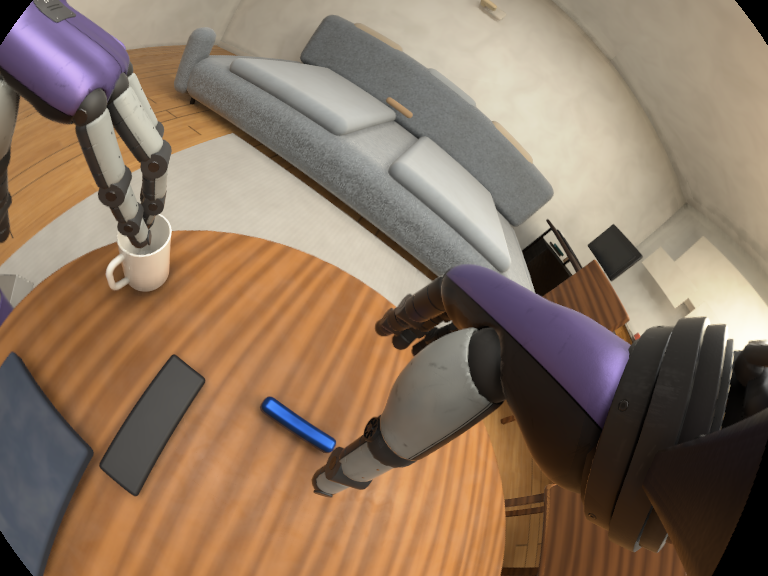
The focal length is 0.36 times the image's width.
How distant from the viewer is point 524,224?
3034mm

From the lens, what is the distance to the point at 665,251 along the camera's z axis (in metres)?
2.13

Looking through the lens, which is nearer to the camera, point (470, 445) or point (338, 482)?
point (338, 482)

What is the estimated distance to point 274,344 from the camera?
0.43 metres

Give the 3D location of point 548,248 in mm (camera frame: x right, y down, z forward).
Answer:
(1737, -417, 2513)

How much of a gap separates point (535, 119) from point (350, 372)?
10.304 ft

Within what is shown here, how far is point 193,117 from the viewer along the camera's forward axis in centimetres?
123.3

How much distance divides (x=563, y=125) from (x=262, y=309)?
331.9 centimetres

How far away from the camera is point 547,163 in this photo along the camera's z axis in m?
2.50

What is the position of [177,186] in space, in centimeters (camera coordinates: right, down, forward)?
(-92.4, -45.4, 92.2)

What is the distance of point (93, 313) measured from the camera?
24.3 cm

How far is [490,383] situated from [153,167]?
0.30 m

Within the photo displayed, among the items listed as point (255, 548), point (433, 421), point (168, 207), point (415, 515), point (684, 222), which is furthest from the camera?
point (684, 222)

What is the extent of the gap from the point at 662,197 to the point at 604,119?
139.3 cm

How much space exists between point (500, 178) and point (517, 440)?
230.0 cm

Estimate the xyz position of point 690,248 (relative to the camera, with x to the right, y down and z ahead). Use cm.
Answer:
(334.7, -43.1, 159.6)

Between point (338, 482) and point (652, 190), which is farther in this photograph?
point (652, 190)

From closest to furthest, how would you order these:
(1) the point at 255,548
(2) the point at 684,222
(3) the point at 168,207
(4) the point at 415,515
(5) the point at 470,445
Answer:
(1) the point at 255,548 → (4) the point at 415,515 → (5) the point at 470,445 → (3) the point at 168,207 → (2) the point at 684,222

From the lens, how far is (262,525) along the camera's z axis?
9.69 inches

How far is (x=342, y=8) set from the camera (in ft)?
6.16

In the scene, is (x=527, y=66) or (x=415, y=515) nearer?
(x=415, y=515)

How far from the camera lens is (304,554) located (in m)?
0.24

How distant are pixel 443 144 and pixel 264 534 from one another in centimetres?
281.9
